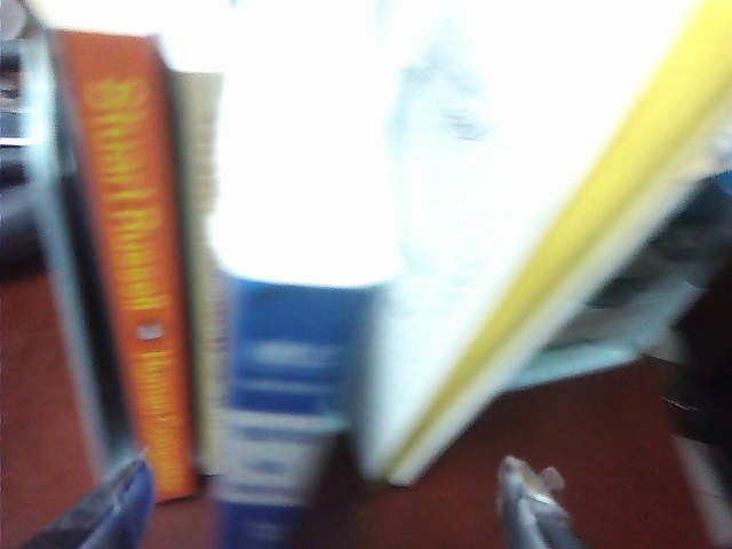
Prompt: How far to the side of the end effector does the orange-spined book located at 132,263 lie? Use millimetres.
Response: Left by 62 millimetres

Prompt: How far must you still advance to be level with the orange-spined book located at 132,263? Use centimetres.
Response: 6.9 centimetres

